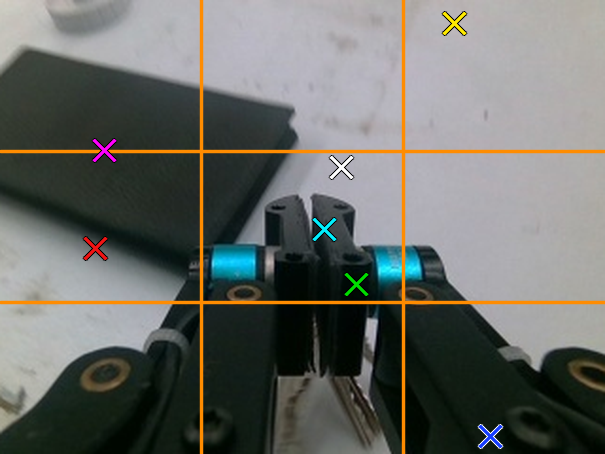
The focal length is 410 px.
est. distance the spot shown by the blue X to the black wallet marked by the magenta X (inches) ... 7.5
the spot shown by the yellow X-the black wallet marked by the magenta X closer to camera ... black wallet marked by the magenta X
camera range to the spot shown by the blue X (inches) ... 1.9
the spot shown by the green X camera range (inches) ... 3.3
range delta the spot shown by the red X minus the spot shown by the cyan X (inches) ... 3.1
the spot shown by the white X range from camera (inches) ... 7.7
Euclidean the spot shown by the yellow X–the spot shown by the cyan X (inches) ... 8.6
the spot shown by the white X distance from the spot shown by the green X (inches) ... 4.7
